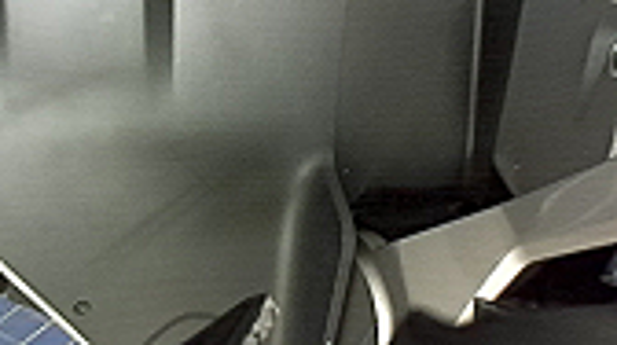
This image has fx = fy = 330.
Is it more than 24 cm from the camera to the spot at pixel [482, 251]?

No.

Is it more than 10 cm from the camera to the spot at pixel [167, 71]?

Yes.

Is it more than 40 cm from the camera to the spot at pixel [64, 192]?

No.

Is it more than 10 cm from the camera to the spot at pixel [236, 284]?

Yes.

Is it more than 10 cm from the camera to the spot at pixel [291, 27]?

Yes.

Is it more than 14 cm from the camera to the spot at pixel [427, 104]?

Yes.

